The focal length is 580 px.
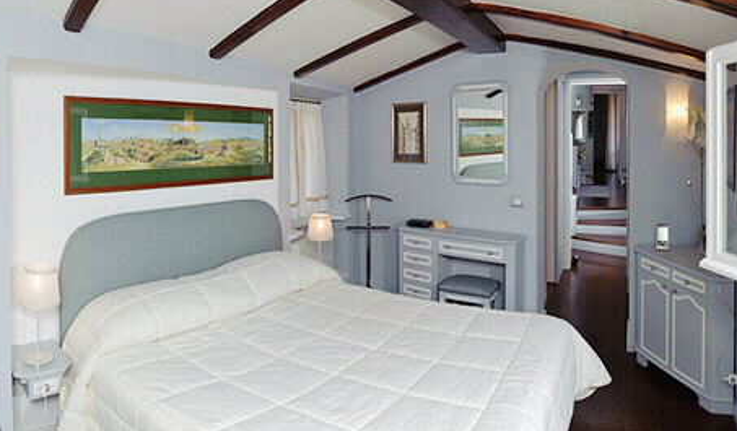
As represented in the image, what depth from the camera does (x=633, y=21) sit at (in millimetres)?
3138

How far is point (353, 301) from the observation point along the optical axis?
3480mm

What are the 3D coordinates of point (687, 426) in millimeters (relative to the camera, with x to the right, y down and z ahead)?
(1734, 1154, 3204)

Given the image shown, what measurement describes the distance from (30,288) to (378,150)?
3.36 meters

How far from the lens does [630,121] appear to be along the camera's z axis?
443cm

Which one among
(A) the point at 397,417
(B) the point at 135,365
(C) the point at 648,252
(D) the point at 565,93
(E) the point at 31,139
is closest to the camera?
(A) the point at 397,417

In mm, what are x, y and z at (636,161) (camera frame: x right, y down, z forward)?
(1980, -393, 4392)

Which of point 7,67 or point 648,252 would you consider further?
point 648,252

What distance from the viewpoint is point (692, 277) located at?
341 centimetres

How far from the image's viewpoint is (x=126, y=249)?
3265 millimetres

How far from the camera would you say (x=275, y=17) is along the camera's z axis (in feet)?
10.5

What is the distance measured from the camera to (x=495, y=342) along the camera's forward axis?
277cm

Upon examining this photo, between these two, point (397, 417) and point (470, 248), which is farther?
point (470, 248)

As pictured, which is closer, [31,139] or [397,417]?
[397,417]

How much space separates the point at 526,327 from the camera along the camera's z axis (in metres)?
2.95

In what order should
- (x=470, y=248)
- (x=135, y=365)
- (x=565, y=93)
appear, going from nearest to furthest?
1. (x=135, y=365)
2. (x=470, y=248)
3. (x=565, y=93)

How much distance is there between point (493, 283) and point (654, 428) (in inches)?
67.3

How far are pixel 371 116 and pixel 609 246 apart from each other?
14.6 ft

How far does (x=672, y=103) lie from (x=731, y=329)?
1740mm

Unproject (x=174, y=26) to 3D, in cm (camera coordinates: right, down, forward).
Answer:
(-105, -102, 316)

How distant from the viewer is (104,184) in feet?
10.8

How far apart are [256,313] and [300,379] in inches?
37.8

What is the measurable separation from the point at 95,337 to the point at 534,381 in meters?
1.98
